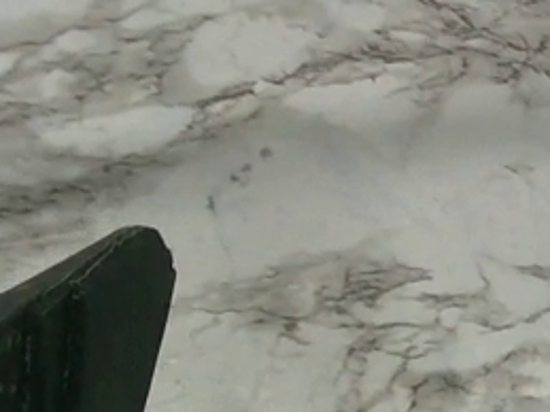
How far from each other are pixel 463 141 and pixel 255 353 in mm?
138

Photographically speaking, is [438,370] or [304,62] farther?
[304,62]

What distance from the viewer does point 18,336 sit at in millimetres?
106

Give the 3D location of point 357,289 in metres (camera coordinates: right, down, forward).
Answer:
(0.038, 0.038, 0.382)

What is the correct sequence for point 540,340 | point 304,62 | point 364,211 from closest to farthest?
point 540,340 → point 364,211 → point 304,62

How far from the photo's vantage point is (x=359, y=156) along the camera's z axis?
1.326 feet

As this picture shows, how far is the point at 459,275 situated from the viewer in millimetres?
374

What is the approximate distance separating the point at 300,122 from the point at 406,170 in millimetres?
59

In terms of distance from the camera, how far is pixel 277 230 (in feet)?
1.311

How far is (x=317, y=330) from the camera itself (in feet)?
1.247

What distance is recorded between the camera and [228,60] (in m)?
0.436

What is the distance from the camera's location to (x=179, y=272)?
0.402 metres

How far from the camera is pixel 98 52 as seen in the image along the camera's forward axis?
1.488 ft

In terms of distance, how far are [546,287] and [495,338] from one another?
0.033m

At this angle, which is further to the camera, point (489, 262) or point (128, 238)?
point (489, 262)

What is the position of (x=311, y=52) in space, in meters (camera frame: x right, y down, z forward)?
(0.019, -0.079, 0.429)

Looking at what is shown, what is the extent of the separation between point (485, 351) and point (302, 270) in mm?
91

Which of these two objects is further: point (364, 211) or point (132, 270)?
point (364, 211)

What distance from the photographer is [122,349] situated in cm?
13.6

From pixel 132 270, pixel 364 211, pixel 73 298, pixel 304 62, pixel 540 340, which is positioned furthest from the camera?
pixel 304 62

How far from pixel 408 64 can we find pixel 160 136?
0.129 m

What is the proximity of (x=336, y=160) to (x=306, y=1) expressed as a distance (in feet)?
0.308

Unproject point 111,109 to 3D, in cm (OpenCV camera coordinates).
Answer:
(-8.1, -4.9, 44.0)
